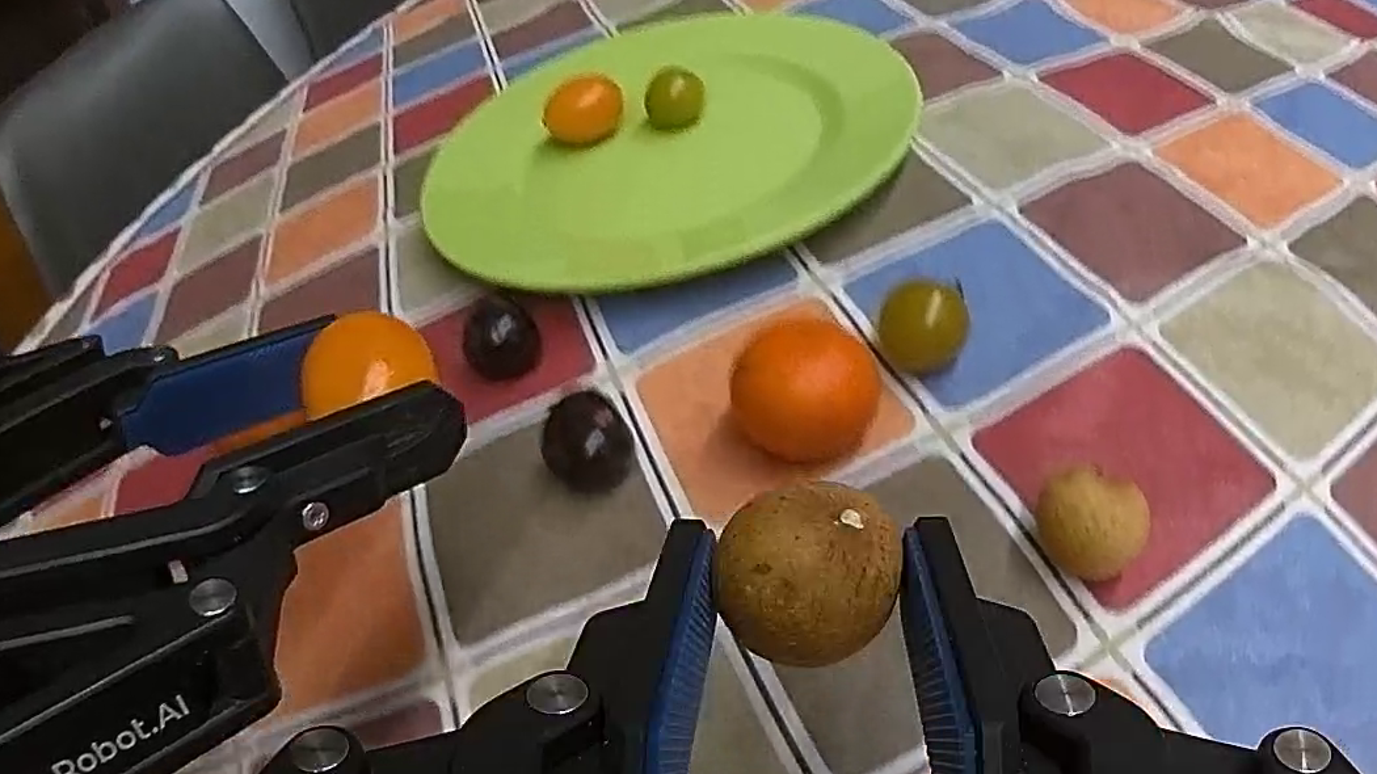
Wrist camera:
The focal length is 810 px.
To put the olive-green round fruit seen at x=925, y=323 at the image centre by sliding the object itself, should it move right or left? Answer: left
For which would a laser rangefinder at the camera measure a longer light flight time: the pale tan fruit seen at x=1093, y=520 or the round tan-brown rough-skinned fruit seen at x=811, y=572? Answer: the pale tan fruit
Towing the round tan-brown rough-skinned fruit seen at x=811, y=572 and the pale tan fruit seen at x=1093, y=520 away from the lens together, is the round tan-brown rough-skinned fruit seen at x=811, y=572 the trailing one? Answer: yes
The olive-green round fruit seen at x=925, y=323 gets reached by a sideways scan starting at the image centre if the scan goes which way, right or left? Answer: right
